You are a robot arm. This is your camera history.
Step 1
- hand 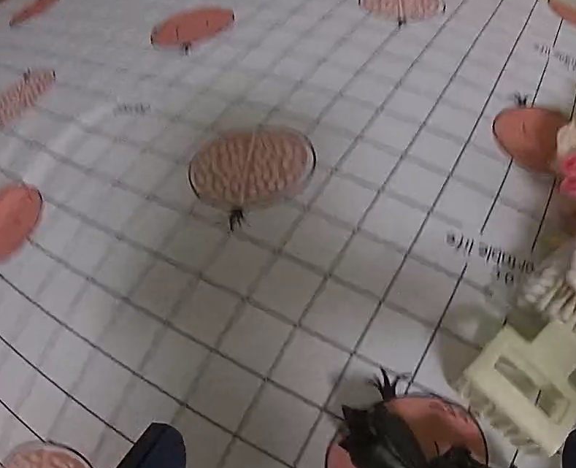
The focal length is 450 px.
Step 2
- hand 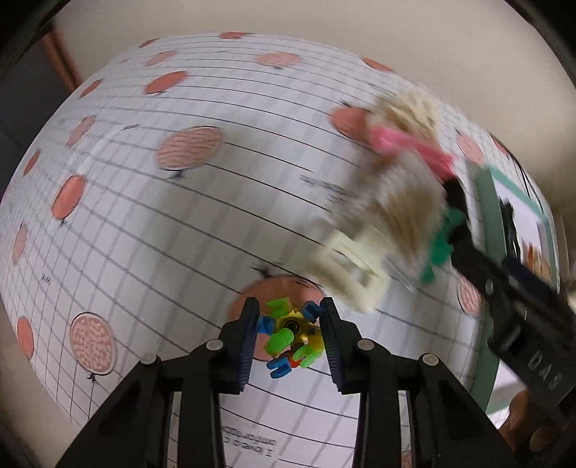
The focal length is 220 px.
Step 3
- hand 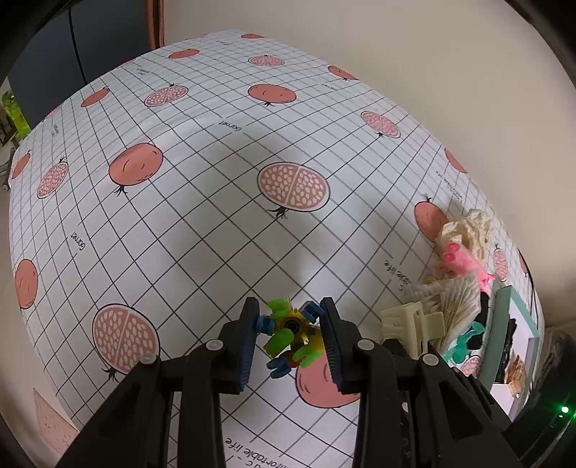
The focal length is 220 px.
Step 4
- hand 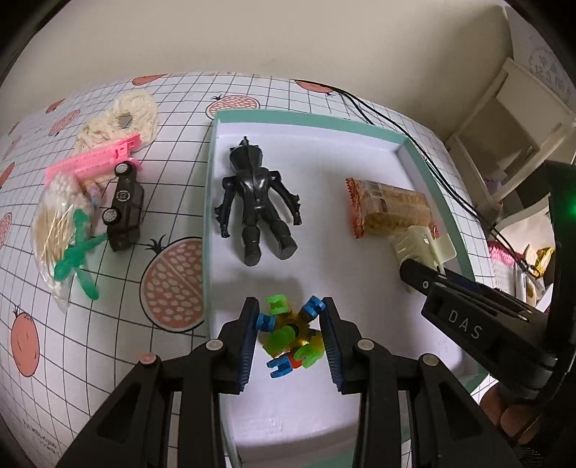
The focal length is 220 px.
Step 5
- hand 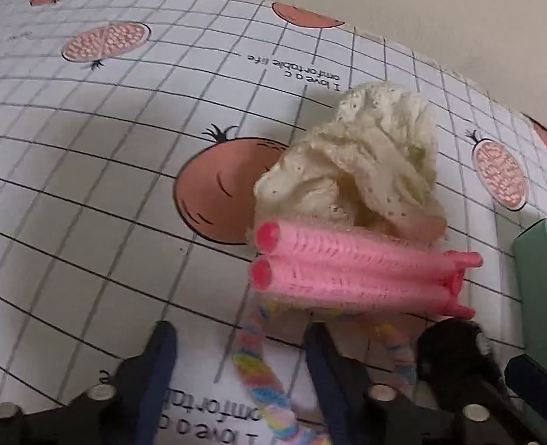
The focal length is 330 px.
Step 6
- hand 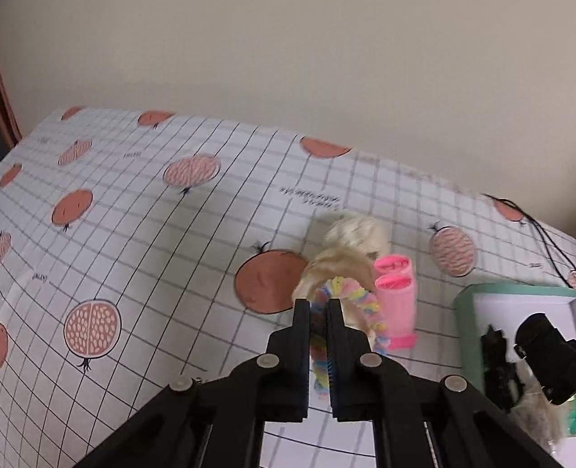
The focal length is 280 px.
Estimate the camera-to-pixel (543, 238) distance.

Roughly 28.1cm.

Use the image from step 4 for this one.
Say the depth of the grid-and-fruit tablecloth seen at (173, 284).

13.5cm, roughly.

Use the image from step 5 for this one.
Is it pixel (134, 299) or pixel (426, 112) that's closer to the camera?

It's pixel (134, 299).

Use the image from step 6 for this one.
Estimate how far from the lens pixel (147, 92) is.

About 42.8cm from the camera.

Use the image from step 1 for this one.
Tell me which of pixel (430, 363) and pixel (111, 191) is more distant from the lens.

That would be pixel (111, 191).

